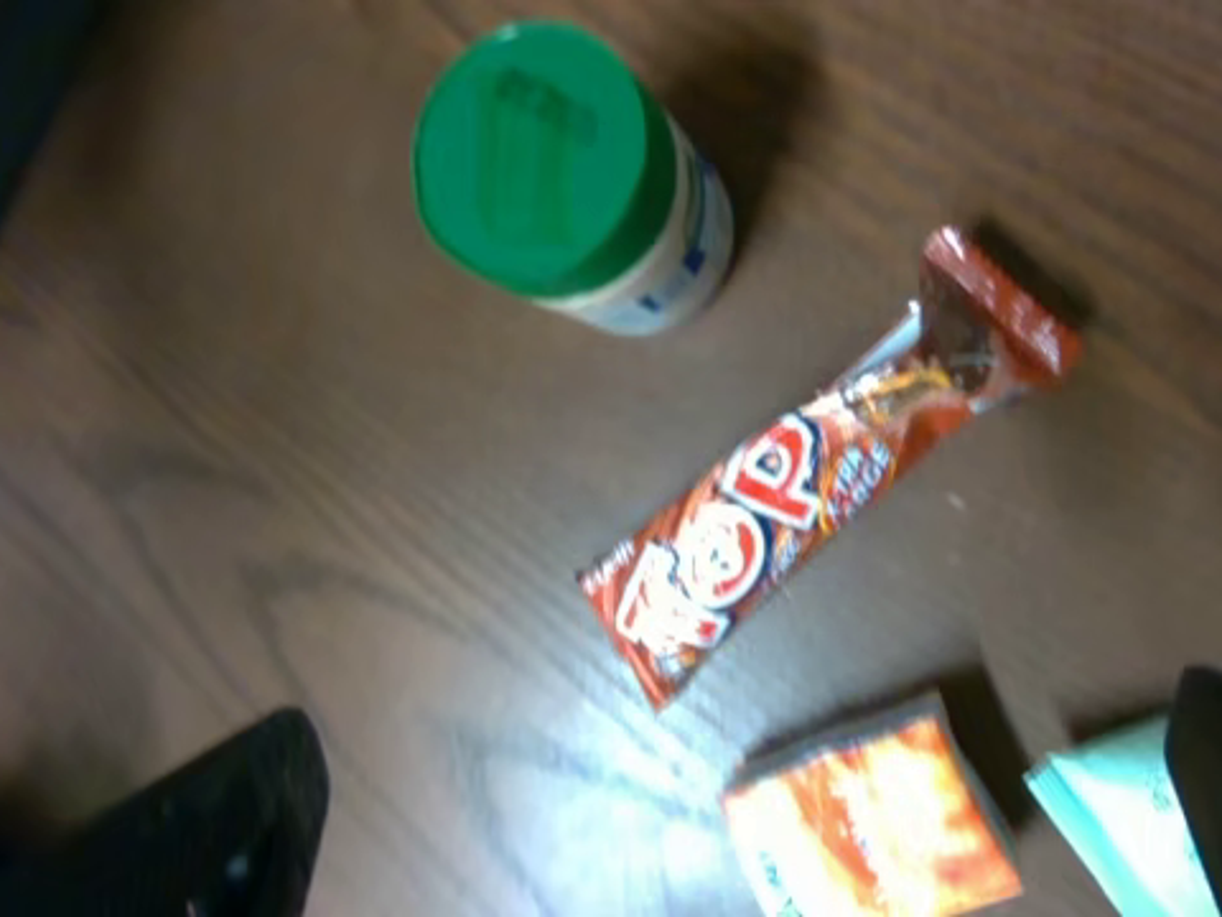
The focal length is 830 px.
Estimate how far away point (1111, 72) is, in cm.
24.3
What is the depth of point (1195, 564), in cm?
23.4
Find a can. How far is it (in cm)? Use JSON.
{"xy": [568, 189], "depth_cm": 19.7}
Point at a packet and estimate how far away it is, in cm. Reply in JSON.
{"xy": [981, 347], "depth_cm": 22.3}
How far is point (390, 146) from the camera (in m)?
0.312
